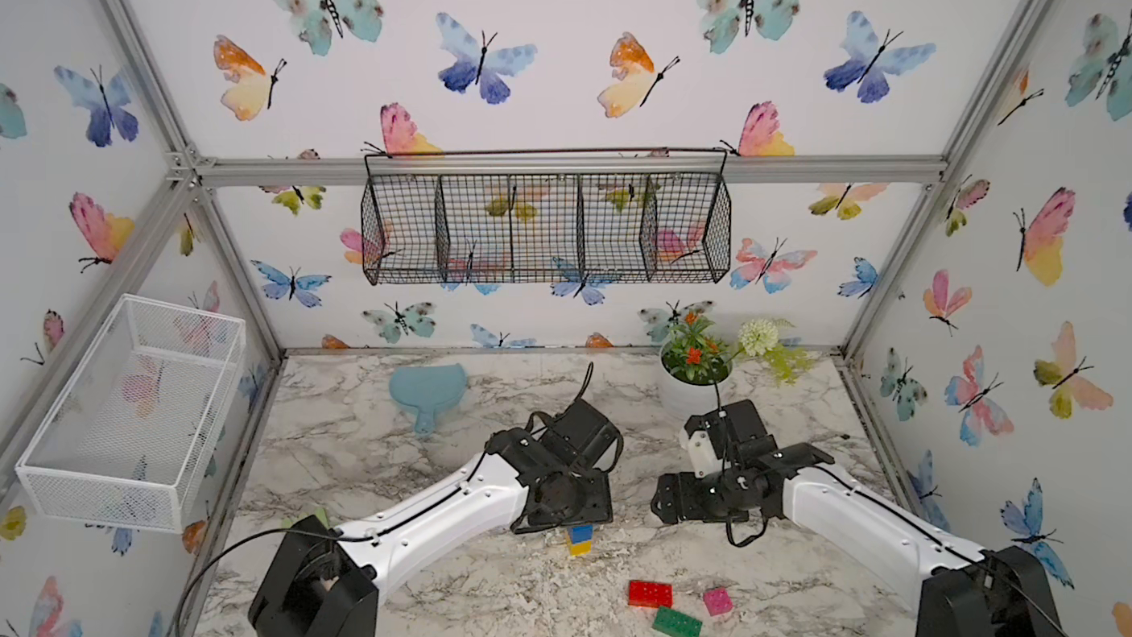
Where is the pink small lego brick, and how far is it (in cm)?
(718, 601), 88.6 cm
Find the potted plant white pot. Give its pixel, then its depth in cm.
(695, 365), 101.1 cm
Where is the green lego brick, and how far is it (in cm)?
(683, 628), 86.4 cm
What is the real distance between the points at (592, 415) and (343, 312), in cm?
73.4
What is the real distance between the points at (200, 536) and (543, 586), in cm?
58.8
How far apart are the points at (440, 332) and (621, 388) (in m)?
0.384
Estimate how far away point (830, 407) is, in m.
1.146
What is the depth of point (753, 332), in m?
0.993
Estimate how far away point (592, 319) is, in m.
1.201
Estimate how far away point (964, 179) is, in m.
0.943
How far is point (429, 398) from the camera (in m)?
1.150
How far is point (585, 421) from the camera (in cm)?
66.0
